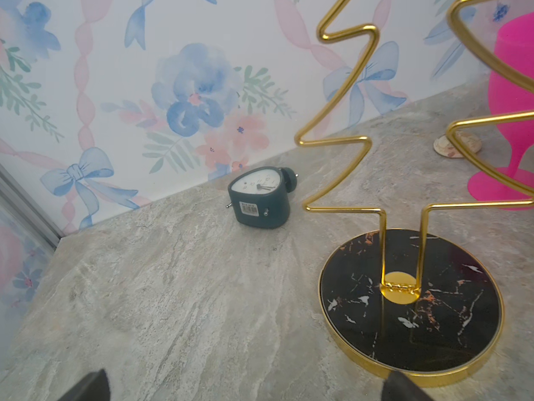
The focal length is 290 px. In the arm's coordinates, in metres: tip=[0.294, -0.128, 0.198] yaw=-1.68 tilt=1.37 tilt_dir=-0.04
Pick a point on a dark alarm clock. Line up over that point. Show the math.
Dark alarm clock: at (258, 191)
Where the gripper would land: below the picture
Error right in the picture: about -0.015 m
Error up in the picture: about 0.304 m
Picture right, in the arm's axes = (cos(yaw), sin(yaw)) = (cos(-1.68), sin(-1.68)) = (-0.109, -0.994)
Picture up, in the arm's axes = (-sin(yaw), cos(yaw)) = (0.994, -0.109)
Move = error right * picture right + error up * picture up = -0.015 * (-0.109, -0.994) + 0.304 * (0.994, -0.109) = (0.304, -0.018) m
Target = tip + move = (0.294, -0.128) + (0.304, -0.018) = (0.598, -0.146) m
Distance to move = sqrt(0.304^2 + (-0.018)^2) = 0.305 m
Lined up before moving (within 0.02 m)? 0.305 >= 0.02, so no
